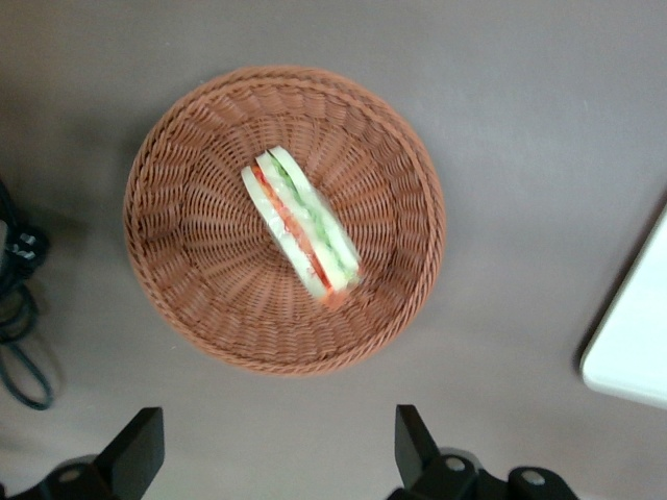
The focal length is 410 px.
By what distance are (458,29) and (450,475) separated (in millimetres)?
382

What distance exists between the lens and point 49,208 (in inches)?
16.02

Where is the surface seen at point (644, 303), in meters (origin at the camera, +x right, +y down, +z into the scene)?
(0.349, 0.055, 0.454)

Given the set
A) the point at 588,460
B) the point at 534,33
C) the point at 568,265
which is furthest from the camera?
the point at 588,460

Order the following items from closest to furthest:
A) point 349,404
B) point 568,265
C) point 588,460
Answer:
point 568,265
point 349,404
point 588,460

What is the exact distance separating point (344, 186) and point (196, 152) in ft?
0.468

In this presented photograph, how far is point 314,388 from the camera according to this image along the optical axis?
484 millimetres

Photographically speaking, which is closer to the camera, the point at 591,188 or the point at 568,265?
the point at 591,188

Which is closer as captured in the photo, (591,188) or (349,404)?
(591,188)

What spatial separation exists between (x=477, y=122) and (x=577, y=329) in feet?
0.894

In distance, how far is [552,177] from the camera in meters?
0.413

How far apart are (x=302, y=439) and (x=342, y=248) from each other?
31.0 centimetres

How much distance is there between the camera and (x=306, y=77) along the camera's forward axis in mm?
328

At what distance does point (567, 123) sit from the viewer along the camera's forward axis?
0.397 meters

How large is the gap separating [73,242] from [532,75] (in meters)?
0.487

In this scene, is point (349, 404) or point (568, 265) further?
point (349, 404)

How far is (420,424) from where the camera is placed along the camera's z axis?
13.2cm

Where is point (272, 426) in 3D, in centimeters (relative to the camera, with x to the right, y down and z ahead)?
(-7.9, 21.3, 50.0)

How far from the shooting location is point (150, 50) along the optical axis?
1.196 feet

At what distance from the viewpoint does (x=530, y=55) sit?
376 mm

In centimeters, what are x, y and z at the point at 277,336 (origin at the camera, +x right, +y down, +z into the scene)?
(-6.3, 8.8, 43.6)

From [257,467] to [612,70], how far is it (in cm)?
59.5

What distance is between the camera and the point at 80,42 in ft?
1.184
